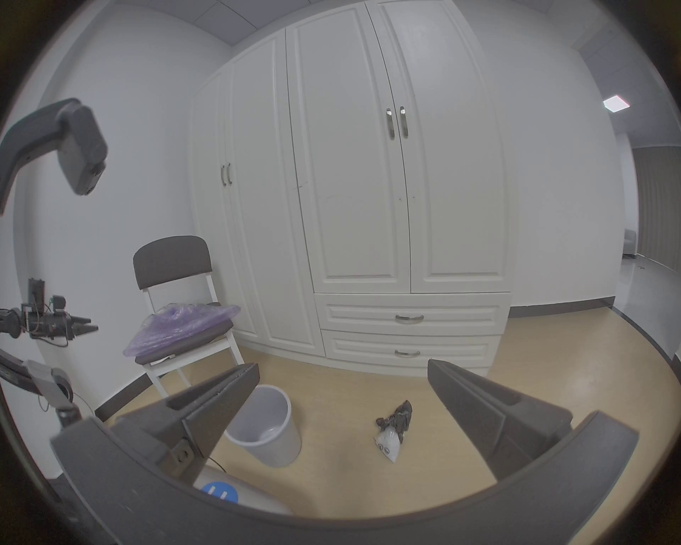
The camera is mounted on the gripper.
> Which one is less deep in the scene, the spot at pixel (348, 356) or the spot at pixel (352, 110)?
spot at pixel (352, 110)
> The spot at pixel (280, 397) vs the spot at pixel (279, 221), which is nearer the lens?
spot at pixel (280, 397)
> Is the camera more than 1600 mm away from the spot at pixel (377, 337)? Reply YES or NO.
NO.
> If I'm looking through this camera, how far away is the spot at pixel (284, 404)? Give it in millimeters.
519
> Please estimate how far the spot at pixel (377, 337) lies from the spot at pixel (348, 356). Give it in millimeters.
190
> Depth reading at the spot at pixel (254, 154)? Give it in millimeters.
677
